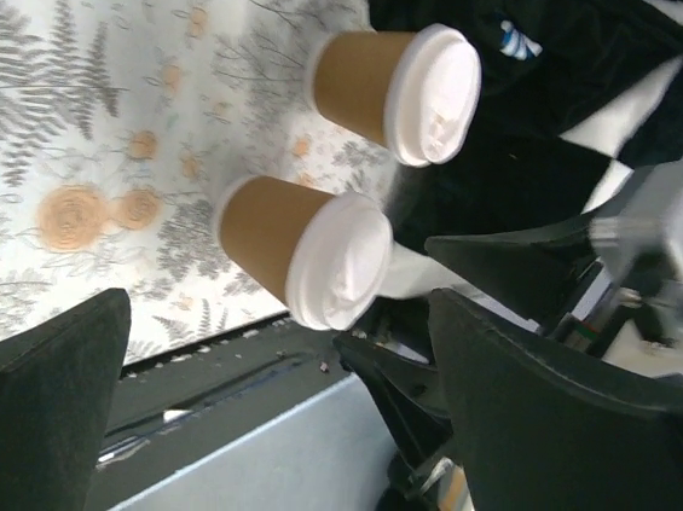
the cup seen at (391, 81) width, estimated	3.0 in
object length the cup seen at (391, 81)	4.5 in
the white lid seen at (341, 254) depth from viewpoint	12.3 in
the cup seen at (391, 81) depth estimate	12.3 in
